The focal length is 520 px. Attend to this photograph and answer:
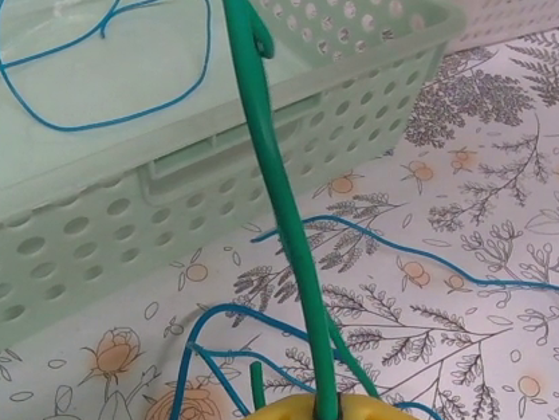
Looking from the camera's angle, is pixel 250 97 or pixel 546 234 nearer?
pixel 250 97

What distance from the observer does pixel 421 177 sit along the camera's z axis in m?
0.281

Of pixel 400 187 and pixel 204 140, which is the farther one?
pixel 400 187

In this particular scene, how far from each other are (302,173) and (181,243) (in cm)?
6.5

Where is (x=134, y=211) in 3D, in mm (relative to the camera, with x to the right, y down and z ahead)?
(-51, 1, 189)

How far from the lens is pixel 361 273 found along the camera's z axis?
237 mm

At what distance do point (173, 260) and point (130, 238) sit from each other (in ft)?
0.117

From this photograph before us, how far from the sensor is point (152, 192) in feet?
0.606

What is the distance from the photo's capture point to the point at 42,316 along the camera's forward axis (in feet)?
0.657

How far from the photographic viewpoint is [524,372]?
209 mm

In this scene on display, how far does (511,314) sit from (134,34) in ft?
0.908

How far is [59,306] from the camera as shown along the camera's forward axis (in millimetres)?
203

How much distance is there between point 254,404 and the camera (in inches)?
7.66

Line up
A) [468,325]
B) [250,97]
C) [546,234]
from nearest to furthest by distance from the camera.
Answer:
[250,97] → [468,325] → [546,234]

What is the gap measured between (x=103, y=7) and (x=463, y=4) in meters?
0.232

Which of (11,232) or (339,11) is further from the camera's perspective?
(339,11)

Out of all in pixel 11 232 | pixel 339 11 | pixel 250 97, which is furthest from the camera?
pixel 339 11

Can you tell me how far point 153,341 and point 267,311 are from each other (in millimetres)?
47

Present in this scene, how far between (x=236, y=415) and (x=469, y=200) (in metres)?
0.163

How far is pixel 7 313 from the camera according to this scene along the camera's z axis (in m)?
0.186

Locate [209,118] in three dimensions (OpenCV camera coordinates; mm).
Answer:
(-22, -29, 173)

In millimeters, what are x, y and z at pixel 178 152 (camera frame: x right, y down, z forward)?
(-31, -18, 167)

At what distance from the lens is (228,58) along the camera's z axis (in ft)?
1.094
